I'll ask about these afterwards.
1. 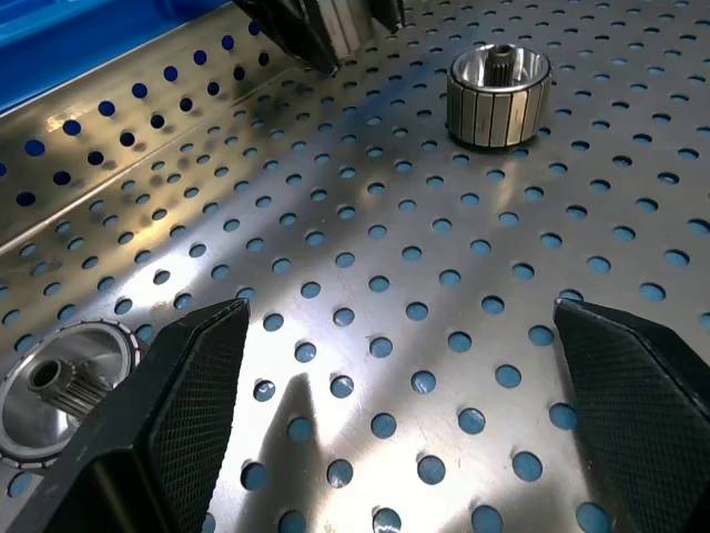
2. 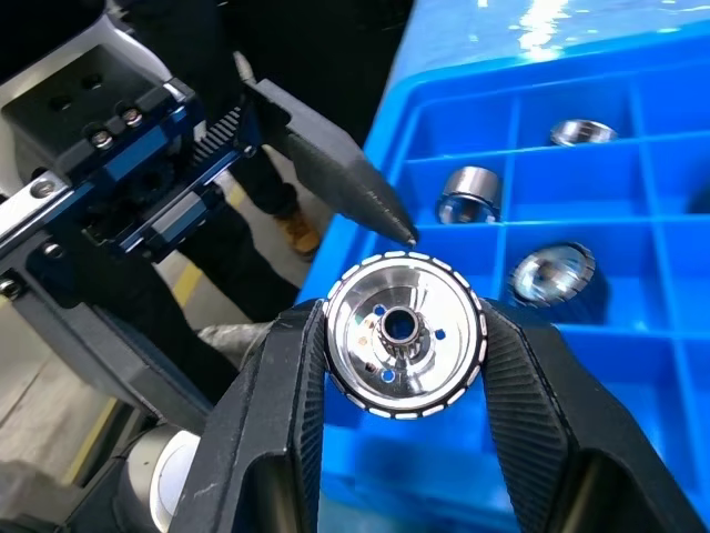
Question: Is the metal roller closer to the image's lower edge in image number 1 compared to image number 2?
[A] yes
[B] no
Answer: B

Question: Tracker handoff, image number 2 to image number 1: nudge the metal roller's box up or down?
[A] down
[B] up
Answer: B

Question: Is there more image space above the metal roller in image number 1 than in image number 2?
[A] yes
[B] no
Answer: B

